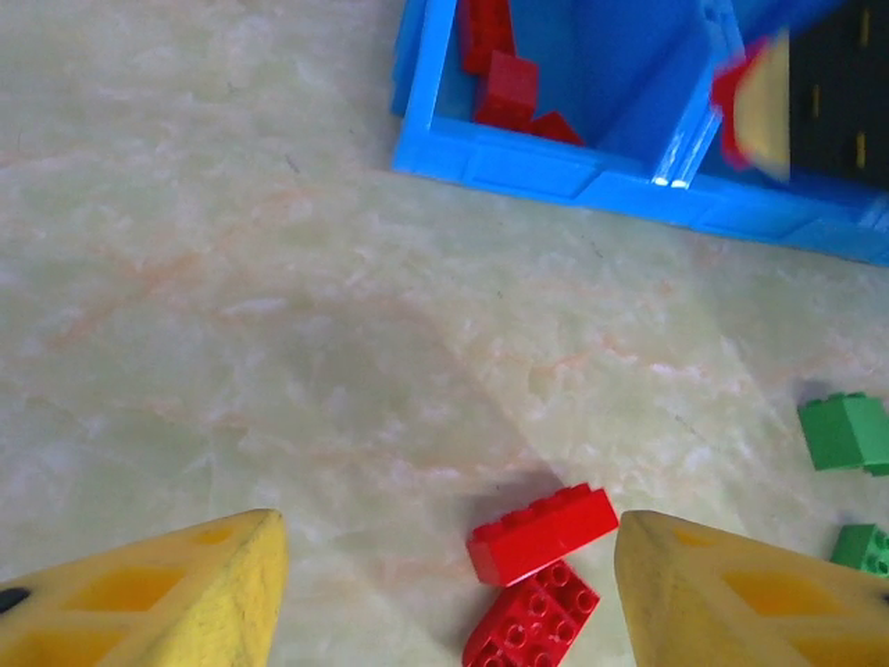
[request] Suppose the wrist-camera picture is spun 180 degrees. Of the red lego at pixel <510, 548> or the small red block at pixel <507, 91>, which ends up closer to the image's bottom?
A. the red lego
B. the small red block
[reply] B.
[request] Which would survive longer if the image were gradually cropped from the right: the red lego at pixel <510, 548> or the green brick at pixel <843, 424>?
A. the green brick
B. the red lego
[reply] B.
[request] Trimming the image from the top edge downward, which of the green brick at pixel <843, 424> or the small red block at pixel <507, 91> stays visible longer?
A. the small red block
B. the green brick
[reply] B.
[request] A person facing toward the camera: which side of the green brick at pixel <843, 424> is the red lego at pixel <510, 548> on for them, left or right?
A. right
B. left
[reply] A.
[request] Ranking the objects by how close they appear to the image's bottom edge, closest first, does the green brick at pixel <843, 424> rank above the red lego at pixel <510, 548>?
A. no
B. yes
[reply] A.
